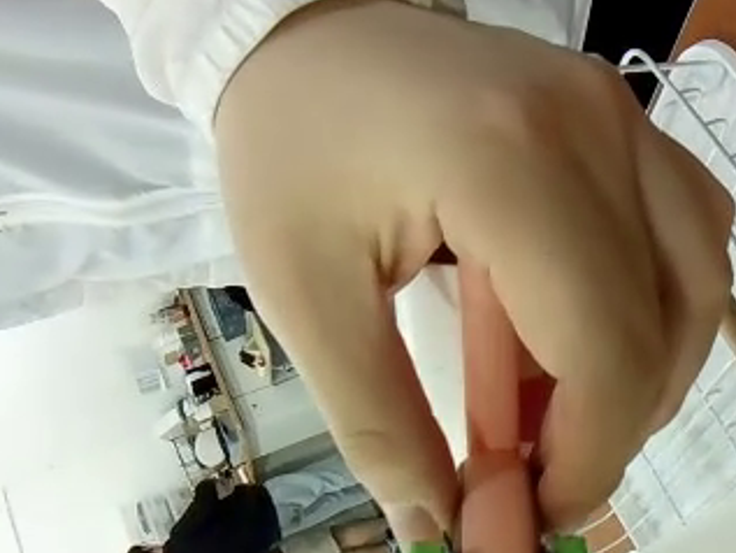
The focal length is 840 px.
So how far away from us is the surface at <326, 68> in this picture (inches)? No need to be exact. 7 in
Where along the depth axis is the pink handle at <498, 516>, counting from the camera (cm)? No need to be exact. 15 cm
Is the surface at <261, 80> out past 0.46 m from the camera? no
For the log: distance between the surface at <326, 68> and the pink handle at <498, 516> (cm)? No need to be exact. 10 cm
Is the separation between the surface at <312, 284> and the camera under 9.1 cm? no
